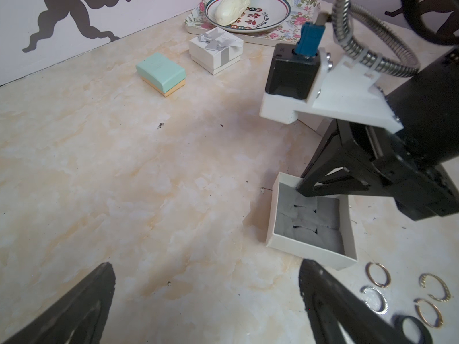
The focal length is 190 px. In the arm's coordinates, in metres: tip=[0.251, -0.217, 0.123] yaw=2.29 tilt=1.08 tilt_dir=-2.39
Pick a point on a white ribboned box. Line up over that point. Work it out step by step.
White ribboned box: pixel (216, 58)
Where the gripper would land: (210, 290)
Gap right in the picture ≈ 0.018 m
Gap up in the picture ≈ 0.334 m
Picture right, in the arm's axes = (cos(yaw), sin(yaw)) = (cos(2.29), sin(2.29)) = (-0.659, 0.752)
Picture up, in the arm's axes = (-sin(yaw), cos(yaw)) = (-0.752, -0.659)
Move = gap right × picture right + gap up × picture up = 0.018 × (-0.659, 0.752) + 0.334 × (-0.752, -0.659) = (-0.263, -0.207) m
New position = tip + move = (0.251, -0.217) + (-0.263, -0.207) = (-0.012, -0.424) m
Length of the move = √((-0.263)² + (-0.207)²) = 0.335 m
Already lined up (within 0.02 m)? 0.335 ≥ 0.02, so no
